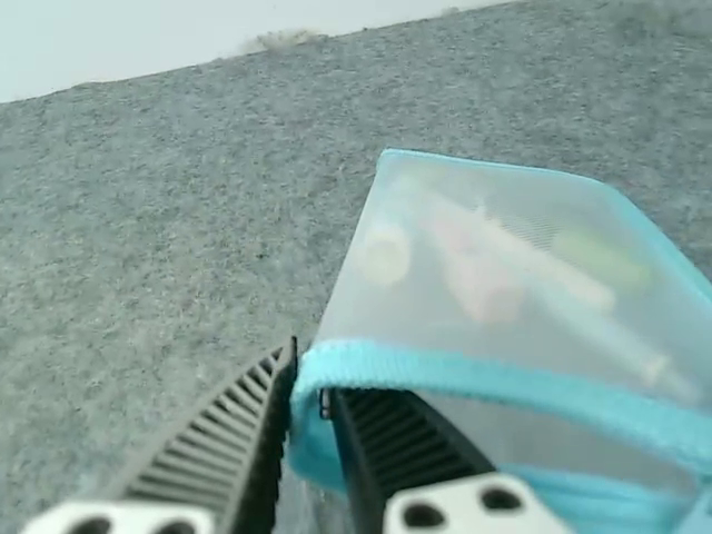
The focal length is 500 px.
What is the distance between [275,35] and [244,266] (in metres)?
0.23

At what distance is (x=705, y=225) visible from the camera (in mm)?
244

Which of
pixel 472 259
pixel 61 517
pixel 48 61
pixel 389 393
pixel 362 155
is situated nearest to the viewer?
pixel 61 517

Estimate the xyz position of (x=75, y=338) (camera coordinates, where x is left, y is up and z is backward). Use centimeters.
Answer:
(13.7, -3.3, -24.7)

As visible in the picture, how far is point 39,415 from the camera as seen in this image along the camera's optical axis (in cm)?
22.3

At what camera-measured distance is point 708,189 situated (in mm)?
258

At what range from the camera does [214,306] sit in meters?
0.25

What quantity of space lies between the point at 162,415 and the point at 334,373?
0.14 meters

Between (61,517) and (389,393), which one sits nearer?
(61,517)

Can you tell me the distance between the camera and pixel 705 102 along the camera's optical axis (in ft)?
1.00

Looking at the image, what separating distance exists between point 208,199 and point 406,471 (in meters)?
0.25

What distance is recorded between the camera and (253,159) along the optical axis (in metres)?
0.32

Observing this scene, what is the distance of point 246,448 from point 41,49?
41.1 centimetres

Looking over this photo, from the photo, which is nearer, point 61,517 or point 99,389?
point 61,517

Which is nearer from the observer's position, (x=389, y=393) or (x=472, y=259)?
(x=389, y=393)

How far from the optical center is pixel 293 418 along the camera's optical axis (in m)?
0.11

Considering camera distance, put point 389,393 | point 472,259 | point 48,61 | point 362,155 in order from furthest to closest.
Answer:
point 48,61 → point 362,155 → point 472,259 → point 389,393

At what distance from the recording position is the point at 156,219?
0.964 ft

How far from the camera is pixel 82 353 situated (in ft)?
0.79

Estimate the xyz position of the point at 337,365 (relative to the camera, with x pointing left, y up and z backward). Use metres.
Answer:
(0.004, -0.020, -0.105)

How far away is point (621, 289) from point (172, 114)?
0.31 m

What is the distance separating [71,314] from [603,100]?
0.34 metres

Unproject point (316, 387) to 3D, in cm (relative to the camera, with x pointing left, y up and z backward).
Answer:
(0.8, -2.5, -10.7)
